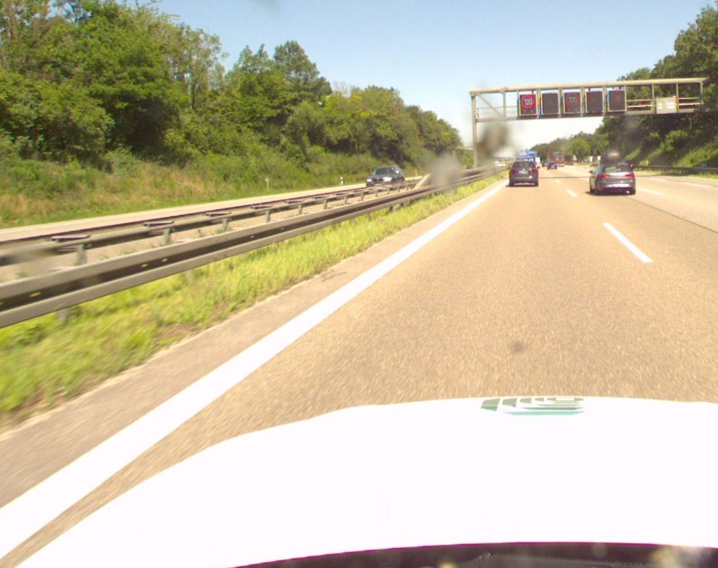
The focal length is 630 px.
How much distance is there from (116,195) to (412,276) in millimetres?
39460

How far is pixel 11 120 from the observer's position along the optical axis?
41927 mm

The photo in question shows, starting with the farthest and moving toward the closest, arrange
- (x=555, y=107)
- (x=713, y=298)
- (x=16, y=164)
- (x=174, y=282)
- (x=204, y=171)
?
(x=204, y=171) > (x=555, y=107) > (x=16, y=164) > (x=174, y=282) > (x=713, y=298)

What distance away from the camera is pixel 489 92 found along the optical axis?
52.0 m

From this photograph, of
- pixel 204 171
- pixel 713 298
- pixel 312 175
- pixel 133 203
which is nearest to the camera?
pixel 713 298

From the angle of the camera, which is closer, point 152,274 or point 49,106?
point 152,274

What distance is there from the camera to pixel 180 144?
60161 millimetres

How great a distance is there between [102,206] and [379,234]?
109ft

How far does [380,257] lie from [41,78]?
43375 millimetres

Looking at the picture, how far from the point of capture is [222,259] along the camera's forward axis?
8.29 meters

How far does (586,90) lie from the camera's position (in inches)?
1915

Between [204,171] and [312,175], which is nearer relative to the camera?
[204,171]

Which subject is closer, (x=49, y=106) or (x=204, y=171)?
(x=49, y=106)

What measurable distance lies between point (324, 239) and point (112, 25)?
5091 centimetres

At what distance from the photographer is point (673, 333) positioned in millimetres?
5041

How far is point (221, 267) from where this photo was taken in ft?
28.7

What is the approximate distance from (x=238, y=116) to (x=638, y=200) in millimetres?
62349

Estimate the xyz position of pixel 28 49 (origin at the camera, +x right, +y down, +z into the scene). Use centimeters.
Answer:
(-2072, -1529, 4570)

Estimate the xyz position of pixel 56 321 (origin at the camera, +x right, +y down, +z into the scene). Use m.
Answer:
(-2.36, 0.23, 6.18)

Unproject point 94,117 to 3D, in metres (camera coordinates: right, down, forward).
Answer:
(-16.30, -10.76, 44.84)

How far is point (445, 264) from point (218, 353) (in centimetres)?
451

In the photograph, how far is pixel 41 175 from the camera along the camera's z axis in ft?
132

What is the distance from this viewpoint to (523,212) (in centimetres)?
1829
